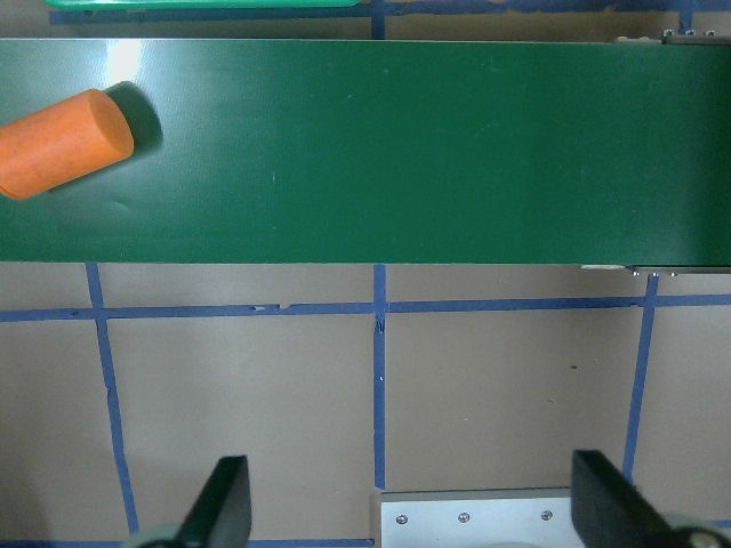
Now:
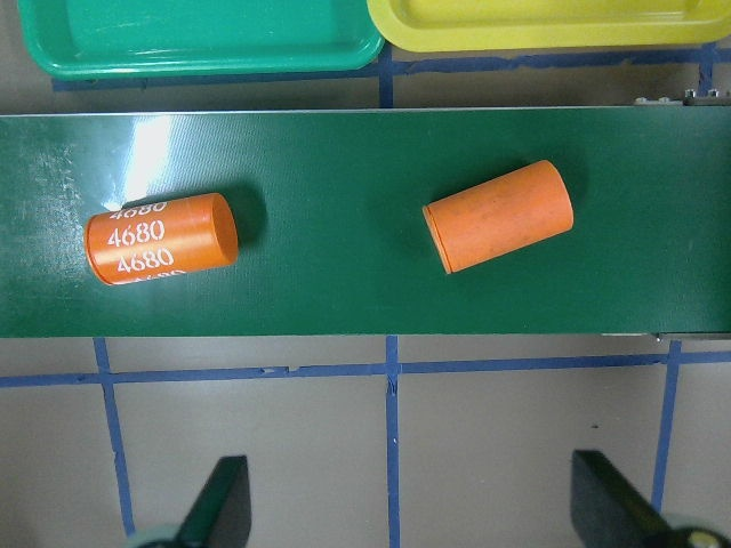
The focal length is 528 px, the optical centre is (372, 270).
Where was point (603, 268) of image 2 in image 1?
[583, 201]
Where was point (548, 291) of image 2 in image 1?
[531, 223]
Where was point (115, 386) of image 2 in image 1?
[108, 322]
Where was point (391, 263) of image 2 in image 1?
[380, 192]
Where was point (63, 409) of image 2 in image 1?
[56, 344]
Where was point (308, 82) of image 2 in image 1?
[303, 20]
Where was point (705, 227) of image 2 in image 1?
[680, 163]
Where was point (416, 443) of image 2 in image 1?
[401, 382]
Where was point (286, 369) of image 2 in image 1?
[276, 306]
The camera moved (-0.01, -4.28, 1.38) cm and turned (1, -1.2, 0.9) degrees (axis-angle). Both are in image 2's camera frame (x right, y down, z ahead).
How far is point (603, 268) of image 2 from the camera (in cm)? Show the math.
In image 1: (583, 201)
Lens distortion: small
With the camera's turn undone = (583, 201) rotated by (-1, 1.2, -0.9) degrees = (594, 206)
Shift in y = 206 - 268 = -62 px
Pixels from centre = 206 - 270 = -64 px
Depth = (focal length × move down - pixels from centre × move ahead) / shift = (528 × (-4.28) - (-64) × 1.38) / (-62) = (-2259.84 - (-88.32)) / (-62) = -2171.52 / (-62) = 35.0 cm
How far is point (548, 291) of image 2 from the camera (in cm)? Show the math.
In image 1: (531, 223)
Lens distortion: small
With the camera's turn undone = (531, 223) rotated by (-1, 1.2, -0.9) degrees = (542, 229)
Shift in y = 229 - 291 = -62 px
Pixels from centre = 229 - 270 = -41 px
Depth = (focal length × move down - pixels from centre × move ahead) / shift = (528 × (-4.28) - (-41) × 1.38) / (-62) = (-2259.84 - (-56.58)) / (-62) = -2203.26 / (-62) = 35.5 cm
